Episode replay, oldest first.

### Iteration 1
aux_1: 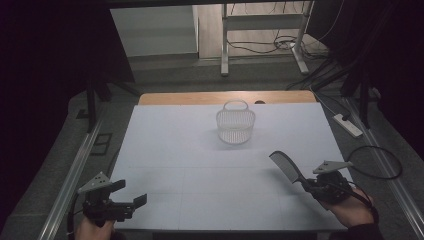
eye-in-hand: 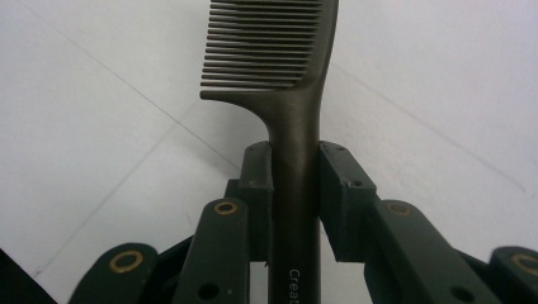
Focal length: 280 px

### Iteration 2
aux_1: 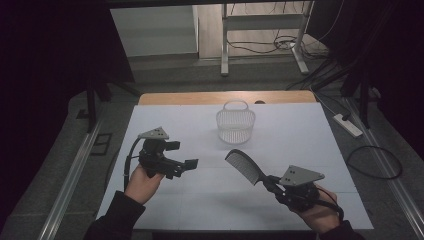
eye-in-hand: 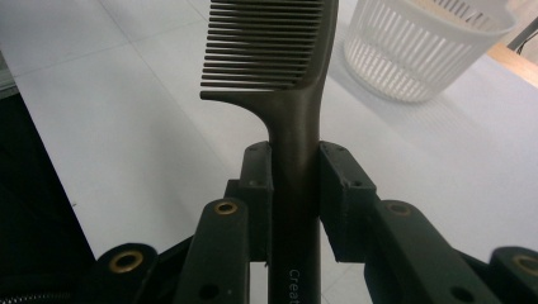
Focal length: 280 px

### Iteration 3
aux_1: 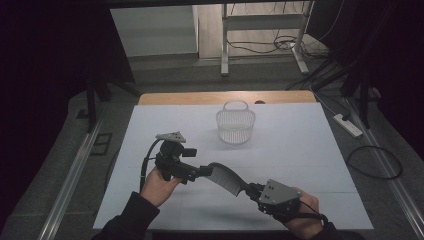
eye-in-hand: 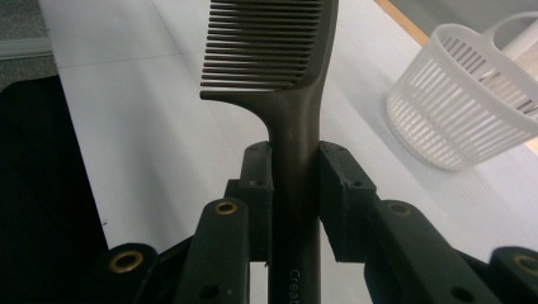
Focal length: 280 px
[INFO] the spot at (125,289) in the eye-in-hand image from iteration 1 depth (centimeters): 5.0
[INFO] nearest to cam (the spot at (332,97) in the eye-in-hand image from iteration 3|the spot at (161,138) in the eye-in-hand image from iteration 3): spot at (161,138) in the eye-in-hand image from iteration 3
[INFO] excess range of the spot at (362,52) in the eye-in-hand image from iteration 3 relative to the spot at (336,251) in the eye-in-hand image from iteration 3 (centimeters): 31.6
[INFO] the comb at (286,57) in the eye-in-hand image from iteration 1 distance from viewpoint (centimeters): 8.9
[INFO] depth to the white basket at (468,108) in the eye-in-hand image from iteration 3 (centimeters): 24.4
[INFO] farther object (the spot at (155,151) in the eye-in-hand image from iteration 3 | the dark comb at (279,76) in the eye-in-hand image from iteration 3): spot at (155,151) in the eye-in-hand image from iteration 3
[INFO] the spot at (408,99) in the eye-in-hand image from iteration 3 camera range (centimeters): 29.4
